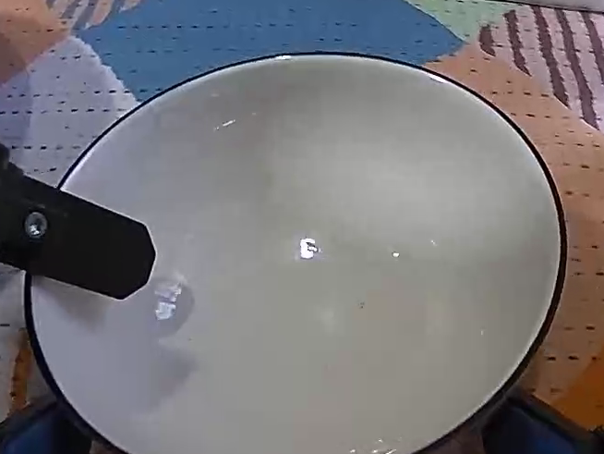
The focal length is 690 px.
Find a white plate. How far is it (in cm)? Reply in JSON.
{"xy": [356, 231], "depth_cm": 17.0}
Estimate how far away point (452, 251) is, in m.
0.151
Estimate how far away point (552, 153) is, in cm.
22.9
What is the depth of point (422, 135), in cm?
16.2
